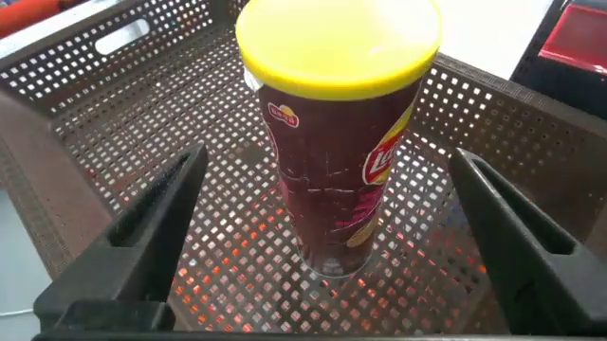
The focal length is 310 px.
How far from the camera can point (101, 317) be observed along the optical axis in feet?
0.21

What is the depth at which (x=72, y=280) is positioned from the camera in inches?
2.85

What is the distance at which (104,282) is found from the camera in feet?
0.24

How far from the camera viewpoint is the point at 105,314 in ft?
0.21

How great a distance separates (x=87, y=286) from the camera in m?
0.07

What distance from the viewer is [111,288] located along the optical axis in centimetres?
7.1

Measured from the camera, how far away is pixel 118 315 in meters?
0.06
